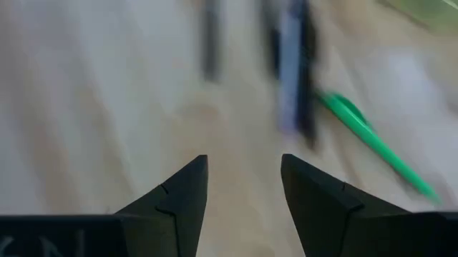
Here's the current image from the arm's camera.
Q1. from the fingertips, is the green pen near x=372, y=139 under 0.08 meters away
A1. No

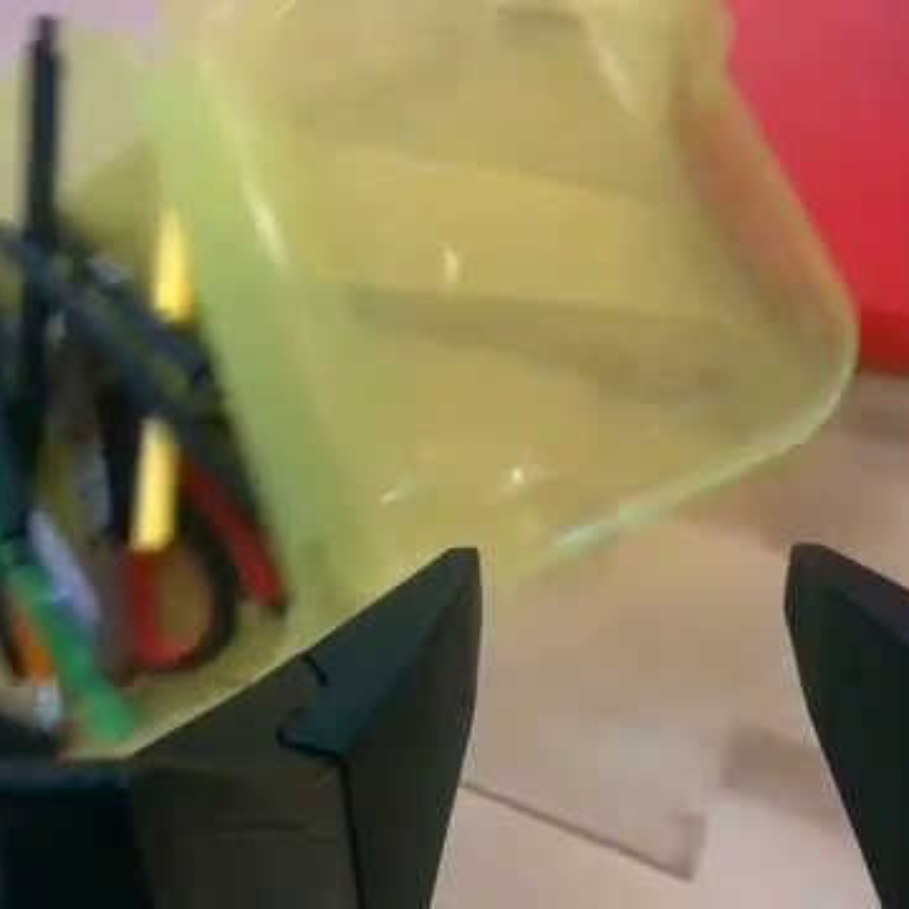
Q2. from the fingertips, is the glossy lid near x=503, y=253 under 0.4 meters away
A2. Yes

